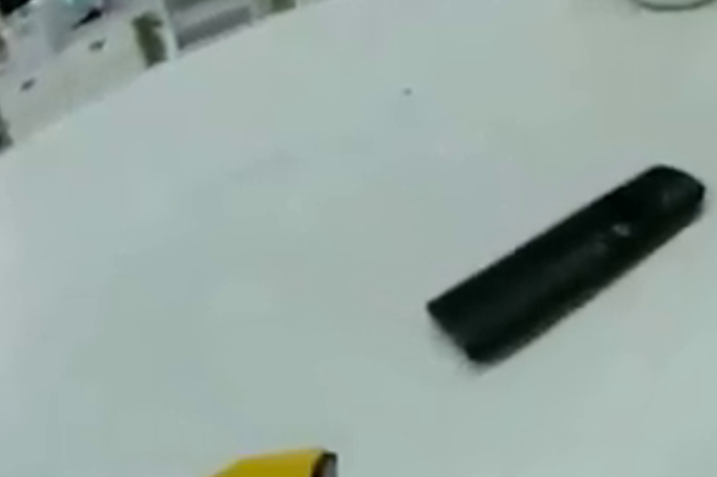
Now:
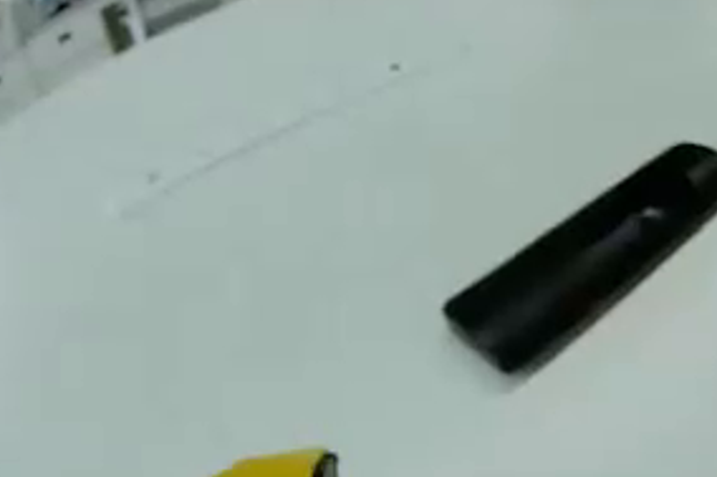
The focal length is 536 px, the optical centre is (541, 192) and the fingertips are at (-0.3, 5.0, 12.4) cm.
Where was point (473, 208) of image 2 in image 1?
[467, 220]
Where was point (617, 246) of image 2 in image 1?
[587, 255]
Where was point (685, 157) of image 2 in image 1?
[661, 179]
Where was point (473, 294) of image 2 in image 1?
[457, 293]
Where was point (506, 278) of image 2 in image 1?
[490, 279]
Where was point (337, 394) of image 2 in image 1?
[335, 395]
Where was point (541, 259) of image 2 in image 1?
[519, 265]
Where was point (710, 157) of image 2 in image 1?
[683, 181]
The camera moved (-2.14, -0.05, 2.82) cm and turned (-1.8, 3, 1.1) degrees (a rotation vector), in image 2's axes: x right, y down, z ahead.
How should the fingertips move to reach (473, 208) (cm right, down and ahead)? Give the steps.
In image 1: (467, 220)
Lens distortion: small
Without the rotation = (467, 220) rotated by (1.8, -3, -1.1) degrees = (439, 205)
Disparity in x = 439 - 473 = -34 px
Pixels from centre = 439 - 541 = -102 px
Depth = (focal length × move right - pixels from centre × move ahead) / disparity = (536 × (-2.14) - (-102) × 2.82) / (-34) = (-1147.04 - (-287.64)) / (-34) = -859.4 / (-34) = 25.3 cm
Right of the camera = (x - centre x) × depth / focal length = (473 - 541) × 25.3 / 536 = -3.2 cm
Down from the camera = (y - centre y) × depth / focal length = (208 - 192) × 25.3 / 536 = 0.8 cm
From the fingertips = (right, down, depth) - fingertips = (-3.2, 0.8, 25.3) - (-0.3, 5.0, 12.4) = (-2.9, -4.2, 12.9) cm
Would closing now pinch that exact spot? no
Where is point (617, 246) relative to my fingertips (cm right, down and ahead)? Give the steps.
In image 1: (587, 255)
Lens distortion: small
Without the rotation = (587, 255) rotated by (1.8, -3, -1.1) degrees = (560, 237)
Disparity in x = 560 - 617 = -57 px
Pixels from centre = 560 - 541 = 19 px
Depth = (focal length × move right - pixels from centre × move ahead) / disparity = (536 × (-2.14) - 19 × 2.82) / (-57) = (-1147.04 - 53.58) / (-57) = -1200.62 / (-57) = 21.1 cm
Right of the camera = (x - centre x) × depth / focal length = (617 - 541) × 21.1 / 536 = 3.0 cm
Down from the camera = (y - centre y) × depth / focal length = (246 - 192) × 21.1 / 536 = 2.1 cm
From the fingertips = (right, down, depth) - fingertips = (3.0, 2.1, 21.1) - (-0.3, 5.0, 12.4) = (3.3, -2.9, 8.7) cm
Would closing now pinch that exact spot? no
